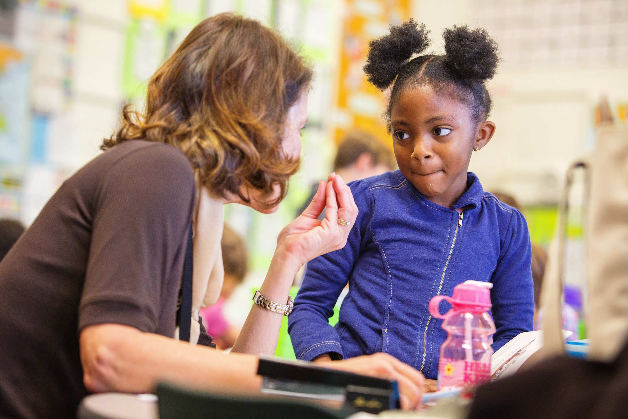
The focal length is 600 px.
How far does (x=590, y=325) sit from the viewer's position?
2.02 ft

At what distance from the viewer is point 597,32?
5328 mm

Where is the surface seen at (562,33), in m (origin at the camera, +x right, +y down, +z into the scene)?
(2.28, -1.61, 5.48)

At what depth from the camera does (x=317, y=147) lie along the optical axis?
4625 mm

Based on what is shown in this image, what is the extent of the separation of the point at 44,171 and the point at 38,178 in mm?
48

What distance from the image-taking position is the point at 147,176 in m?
0.86

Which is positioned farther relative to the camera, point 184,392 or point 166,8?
point 166,8

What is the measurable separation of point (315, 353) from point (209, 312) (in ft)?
6.43

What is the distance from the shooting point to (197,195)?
102 centimetres

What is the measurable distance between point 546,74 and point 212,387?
5.46 metres

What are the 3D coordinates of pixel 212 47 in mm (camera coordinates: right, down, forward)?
(-184, -293, 1081)

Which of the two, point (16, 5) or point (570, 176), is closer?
point (570, 176)

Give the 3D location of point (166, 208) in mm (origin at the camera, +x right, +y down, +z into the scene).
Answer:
(-211, -2, 854)

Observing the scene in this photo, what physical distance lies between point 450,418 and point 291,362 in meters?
0.19

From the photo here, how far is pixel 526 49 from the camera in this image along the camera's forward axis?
5.59 metres

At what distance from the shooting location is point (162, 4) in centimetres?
347

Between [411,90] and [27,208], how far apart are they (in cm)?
242

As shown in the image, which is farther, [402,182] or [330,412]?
[402,182]

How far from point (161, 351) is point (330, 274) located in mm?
575

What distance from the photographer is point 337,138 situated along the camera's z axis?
4.75 m

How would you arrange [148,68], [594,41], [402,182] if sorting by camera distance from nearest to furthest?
[402,182]
[148,68]
[594,41]

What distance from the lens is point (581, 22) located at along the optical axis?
537 cm

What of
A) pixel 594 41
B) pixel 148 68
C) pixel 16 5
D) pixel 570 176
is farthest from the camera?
pixel 594 41
